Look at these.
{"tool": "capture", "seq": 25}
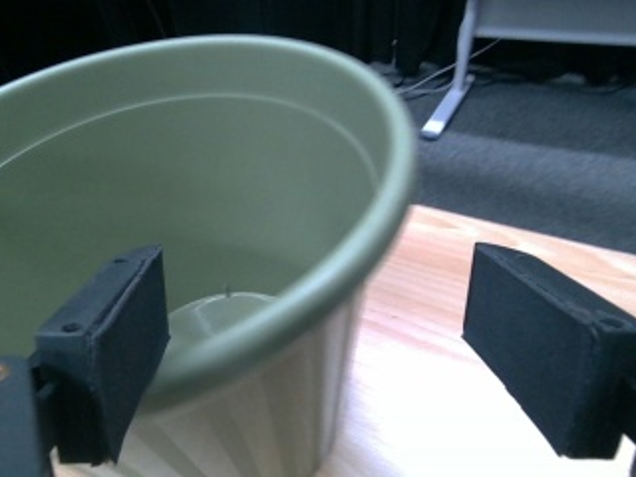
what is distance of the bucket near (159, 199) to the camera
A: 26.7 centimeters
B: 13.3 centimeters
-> A: 26.7 centimeters
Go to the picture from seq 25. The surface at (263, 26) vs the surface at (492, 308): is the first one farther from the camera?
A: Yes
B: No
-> A: Yes
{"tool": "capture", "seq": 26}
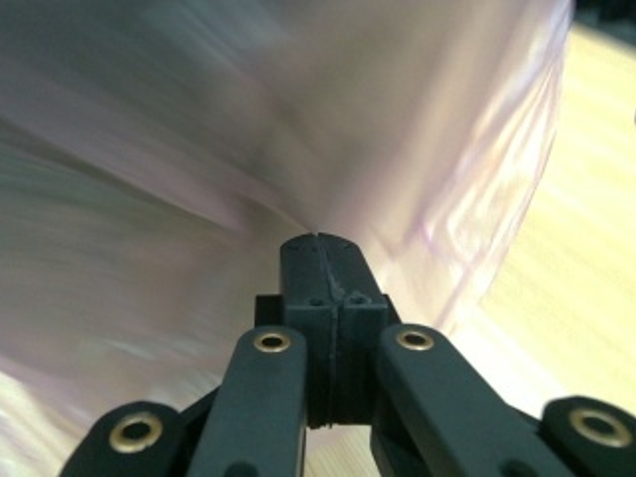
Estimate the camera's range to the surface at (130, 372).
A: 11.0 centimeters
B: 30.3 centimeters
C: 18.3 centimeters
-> C: 18.3 centimeters
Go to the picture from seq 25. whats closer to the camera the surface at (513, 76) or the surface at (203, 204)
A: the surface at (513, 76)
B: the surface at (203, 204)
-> B: the surface at (203, 204)
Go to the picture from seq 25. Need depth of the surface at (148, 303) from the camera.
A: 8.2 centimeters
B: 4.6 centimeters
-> A: 8.2 centimeters
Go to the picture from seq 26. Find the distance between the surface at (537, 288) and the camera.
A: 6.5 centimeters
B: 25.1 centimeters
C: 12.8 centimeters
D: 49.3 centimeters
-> B: 25.1 centimeters
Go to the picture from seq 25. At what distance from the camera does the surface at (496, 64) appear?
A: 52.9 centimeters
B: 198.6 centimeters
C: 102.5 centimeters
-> B: 198.6 centimeters
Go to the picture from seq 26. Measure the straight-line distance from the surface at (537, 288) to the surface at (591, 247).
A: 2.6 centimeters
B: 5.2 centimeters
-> B: 5.2 centimeters
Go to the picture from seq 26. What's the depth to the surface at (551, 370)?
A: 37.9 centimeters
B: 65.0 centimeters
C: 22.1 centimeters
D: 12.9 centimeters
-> C: 22.1 centimeters
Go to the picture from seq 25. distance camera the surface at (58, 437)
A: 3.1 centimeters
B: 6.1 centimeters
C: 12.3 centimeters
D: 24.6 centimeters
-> B: 6.1 centimeters
